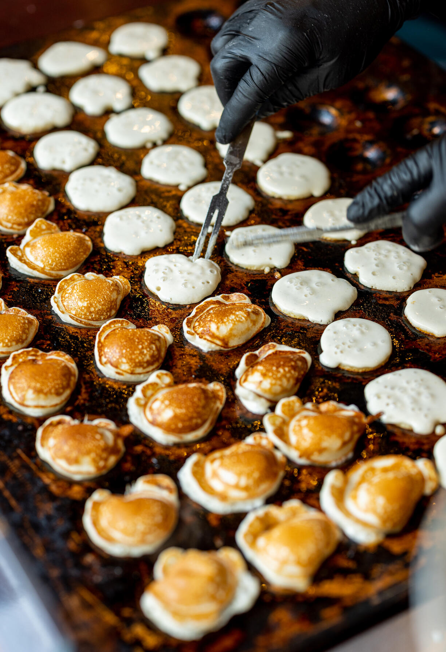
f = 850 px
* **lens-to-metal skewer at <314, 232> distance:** 0.460 meters
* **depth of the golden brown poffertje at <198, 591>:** 0.358 meters
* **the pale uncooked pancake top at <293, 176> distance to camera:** 0.543 meters
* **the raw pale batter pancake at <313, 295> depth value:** 0.475 meters
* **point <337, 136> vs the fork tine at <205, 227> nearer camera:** the fork tine at <205, 227>
